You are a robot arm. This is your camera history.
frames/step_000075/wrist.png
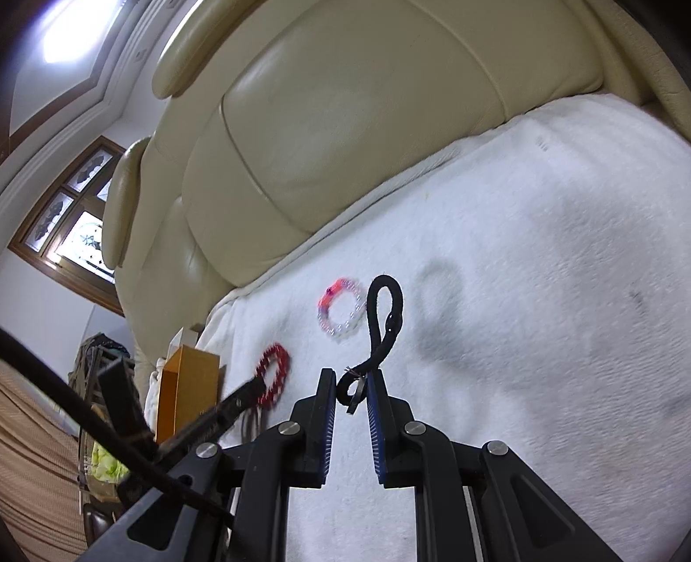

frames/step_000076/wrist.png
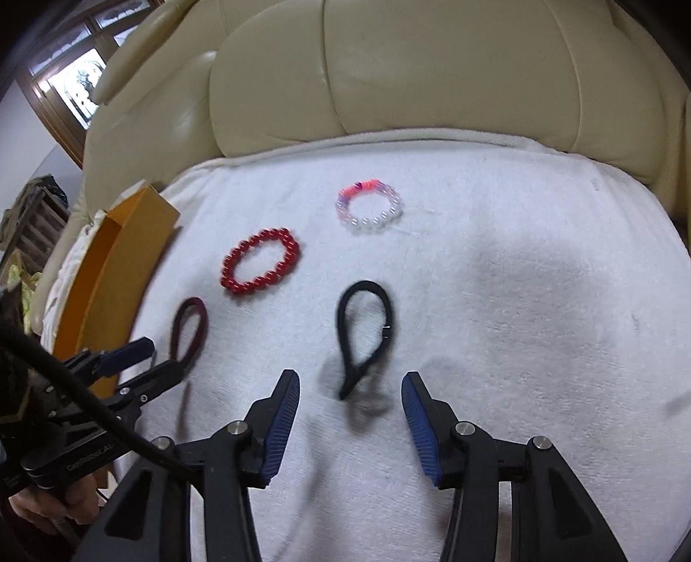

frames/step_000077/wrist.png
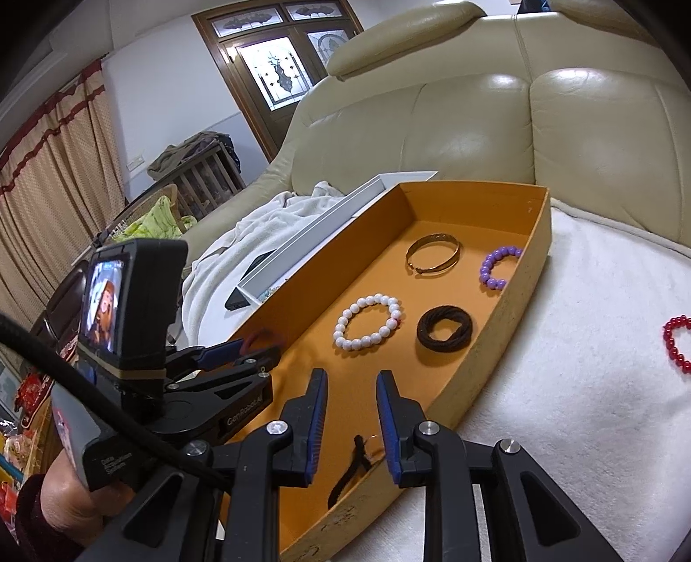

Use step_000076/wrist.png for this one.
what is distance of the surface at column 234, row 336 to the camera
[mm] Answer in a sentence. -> The depth at the surface at column 234, row 336 is 170 millimetres.
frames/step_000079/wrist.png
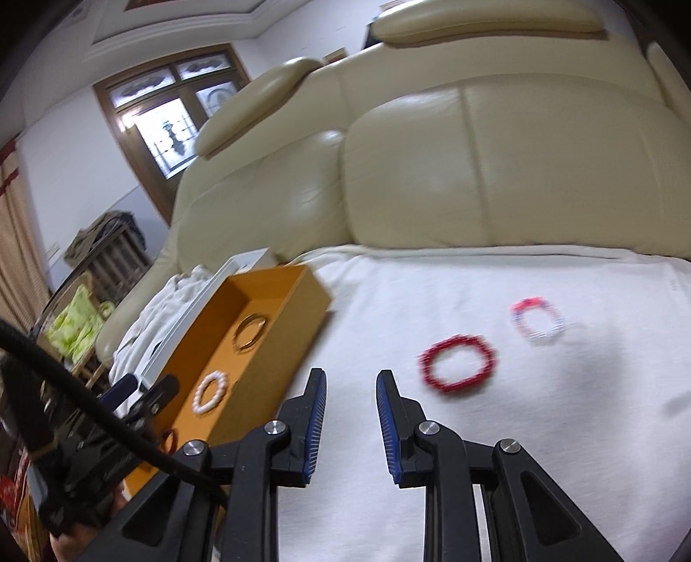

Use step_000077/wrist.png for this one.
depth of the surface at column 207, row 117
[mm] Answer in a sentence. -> In camera coordinates, the surface at column 207, row 117 has a depth of 2068 millimetres.
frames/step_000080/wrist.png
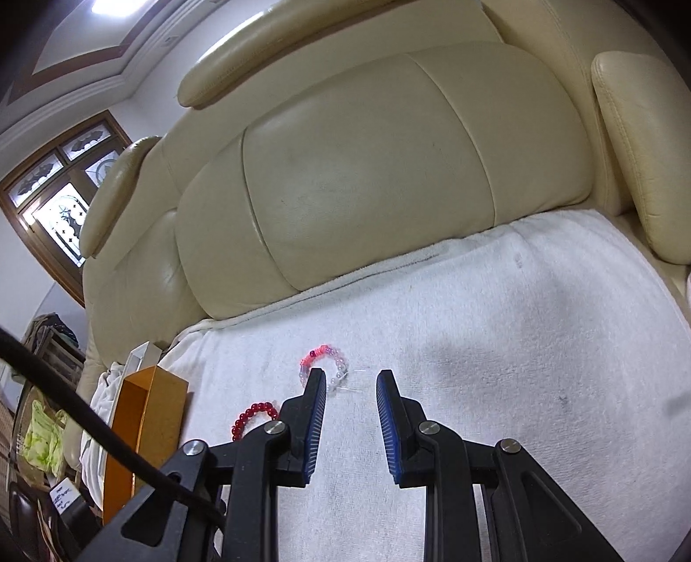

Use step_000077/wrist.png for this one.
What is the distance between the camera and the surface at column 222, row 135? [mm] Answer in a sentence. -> The distance from the camera to the surface at column 222, row 135 is 1826 millimetres.
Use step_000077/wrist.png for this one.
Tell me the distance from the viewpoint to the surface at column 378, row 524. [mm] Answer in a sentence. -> The depth of the surface at column 378, row 524 is 118 millimetres.
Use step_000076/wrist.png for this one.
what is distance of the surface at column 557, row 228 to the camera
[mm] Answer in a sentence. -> Relative to the camera, the surface at column 557, row 228 sits at a depth of 148 millimetres.
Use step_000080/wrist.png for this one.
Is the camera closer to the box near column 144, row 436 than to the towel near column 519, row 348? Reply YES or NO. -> NO
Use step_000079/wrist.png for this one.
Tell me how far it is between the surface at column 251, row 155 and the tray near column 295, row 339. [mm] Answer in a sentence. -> The real-world distance between the surface at column 251, row 155 and the tray near column 295, row 339 is approximately 609 millimetres.
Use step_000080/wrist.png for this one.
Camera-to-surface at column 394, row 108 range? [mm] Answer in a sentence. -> From where the picture was taken, the surface at column 394, row 108 is about 265 millimetres away.
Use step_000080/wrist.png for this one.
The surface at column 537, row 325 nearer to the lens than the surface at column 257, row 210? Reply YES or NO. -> YES
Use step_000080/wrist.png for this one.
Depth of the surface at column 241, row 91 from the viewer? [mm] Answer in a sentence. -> Measured from the camera, the surface at column 241, row 91 is 383 millimetres away.
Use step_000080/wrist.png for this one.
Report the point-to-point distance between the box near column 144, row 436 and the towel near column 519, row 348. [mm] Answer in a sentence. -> The towel near column 519, row 348 lies at a distance from the box near column 144, row 436 of about 427 millimetres.
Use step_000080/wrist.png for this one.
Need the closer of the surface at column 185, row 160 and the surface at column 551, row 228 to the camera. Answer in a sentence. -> Looking at the surface at column 185, row 160 and the surface at column 551, row 228, what sits nearer the lens is the surface at column 551, row 228.
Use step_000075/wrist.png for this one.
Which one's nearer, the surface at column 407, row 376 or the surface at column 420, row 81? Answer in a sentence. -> Between the surface at column 407, row 376 and the surface at column 420, row 81, the lens is nearest to the surface at column 407, row 376.
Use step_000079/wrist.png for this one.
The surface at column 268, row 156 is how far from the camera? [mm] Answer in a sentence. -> From the look of it, the surface at column 268, row 156 is 616 millimetres from the camera.
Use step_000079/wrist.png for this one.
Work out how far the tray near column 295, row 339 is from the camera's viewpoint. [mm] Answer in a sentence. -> The estimated depth of the tray near column 295, row 339 from the camera is 286 millimetres.
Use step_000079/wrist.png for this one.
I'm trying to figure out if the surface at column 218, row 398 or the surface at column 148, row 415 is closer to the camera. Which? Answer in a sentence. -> Between the surface at column 218, row 398 and the surface at column 148, row 415, the one closer to the camera is the surface at column 148, row 415.
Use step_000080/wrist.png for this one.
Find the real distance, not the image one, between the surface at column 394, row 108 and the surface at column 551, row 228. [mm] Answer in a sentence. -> Going straight from the surface at column 394, row 108 to the surface at column 551, row 228 covers 225 millimetres.
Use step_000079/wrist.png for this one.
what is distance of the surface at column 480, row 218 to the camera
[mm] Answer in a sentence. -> The surface at column 480, row 218 has a depth from the camera of 308 millimetres.
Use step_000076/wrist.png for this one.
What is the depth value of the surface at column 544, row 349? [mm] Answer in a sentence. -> Seen from the camera, the surface at column 544, row 349 lies at a depth of 114 millimetres.
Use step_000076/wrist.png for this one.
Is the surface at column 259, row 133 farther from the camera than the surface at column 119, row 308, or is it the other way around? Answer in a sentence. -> Between the surface at column 259, row 133 and the surface at column 119, row 308, the object deeper in the scene is the surface at column 259, row 133.
